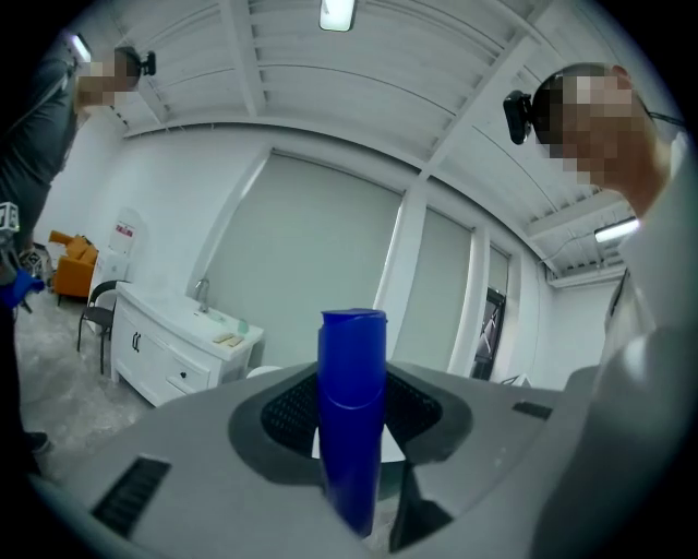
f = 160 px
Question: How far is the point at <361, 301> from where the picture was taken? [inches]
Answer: 57.3 inches

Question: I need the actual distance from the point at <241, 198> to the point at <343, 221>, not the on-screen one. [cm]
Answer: 106.6 centimeters

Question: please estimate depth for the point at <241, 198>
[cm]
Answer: 139.2 centimeters

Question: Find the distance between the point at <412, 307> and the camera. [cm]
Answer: 150.8 centimeters

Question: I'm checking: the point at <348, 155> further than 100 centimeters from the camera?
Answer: yes

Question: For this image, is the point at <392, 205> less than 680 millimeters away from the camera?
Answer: no

